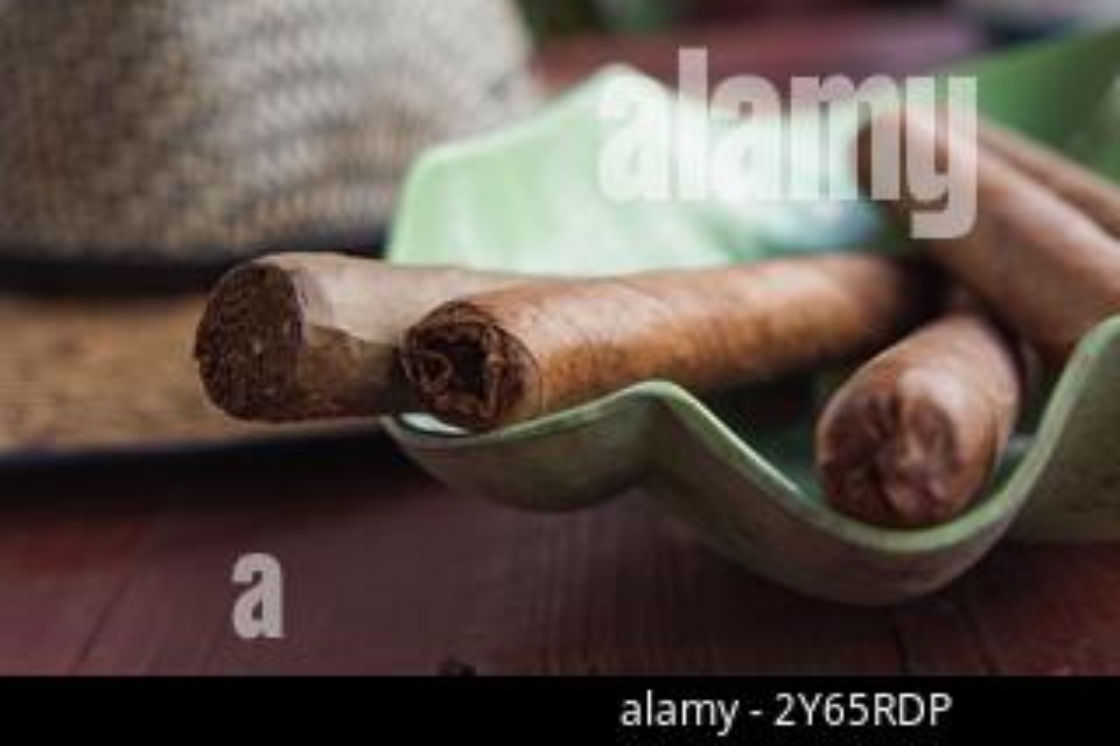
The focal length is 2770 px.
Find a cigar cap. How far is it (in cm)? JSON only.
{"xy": [253, 344], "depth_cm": 33.1}
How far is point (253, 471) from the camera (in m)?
0.42
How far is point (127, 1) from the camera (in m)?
0.52
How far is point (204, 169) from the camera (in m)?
0.52
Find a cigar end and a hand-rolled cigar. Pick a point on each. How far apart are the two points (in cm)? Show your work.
Cigar end: at (904, 453), depth ≈ 31.2 cm
Hand-rolled cigar: at (656, 330), depth ≈ 35.5 cm
Difference in the image plane ≈ 3.2 cm
Depth difference = 35.5 − 31.2 = 4.3 cm
Straight-line distance = √(difference in the image plane² + depth difference²) = √(3.2² + 4.3²) = 5.4 cm
